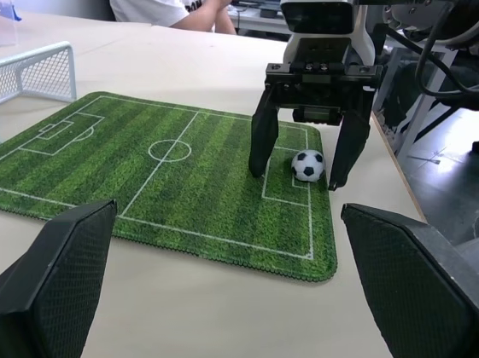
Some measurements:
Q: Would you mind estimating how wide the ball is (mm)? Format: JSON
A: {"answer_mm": 23}
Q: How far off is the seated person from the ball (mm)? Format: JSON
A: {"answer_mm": 1098}
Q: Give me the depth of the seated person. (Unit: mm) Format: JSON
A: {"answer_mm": 1125}
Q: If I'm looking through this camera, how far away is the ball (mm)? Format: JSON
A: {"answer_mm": 234}
